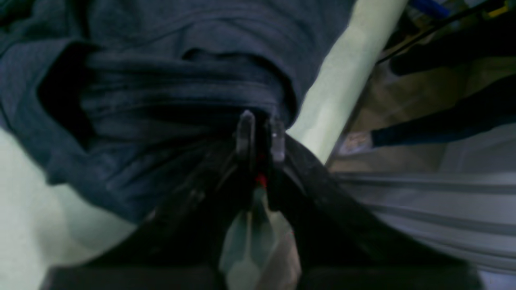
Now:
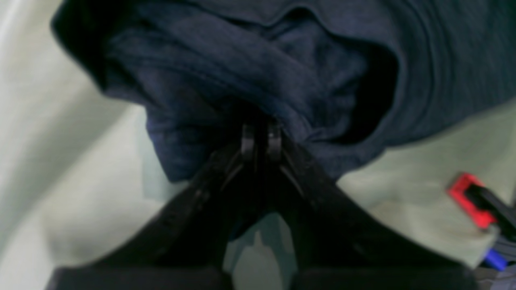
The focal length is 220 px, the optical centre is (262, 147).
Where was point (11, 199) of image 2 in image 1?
out of view
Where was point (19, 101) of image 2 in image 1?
out of view
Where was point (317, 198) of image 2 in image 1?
on the gripper
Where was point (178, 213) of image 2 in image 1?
on the gripper
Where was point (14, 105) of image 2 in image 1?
out of view
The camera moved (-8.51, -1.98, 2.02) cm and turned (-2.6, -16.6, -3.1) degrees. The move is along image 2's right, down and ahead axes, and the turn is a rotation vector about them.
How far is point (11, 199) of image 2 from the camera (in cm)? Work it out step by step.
Match in image 1: out of view, so can't triangulate
Depth by eye ≈ 10.8 cm
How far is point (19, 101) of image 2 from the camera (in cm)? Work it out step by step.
Match in image 1: out of view, so can't triangulate
Depth by eye ≈ 10.9 cm
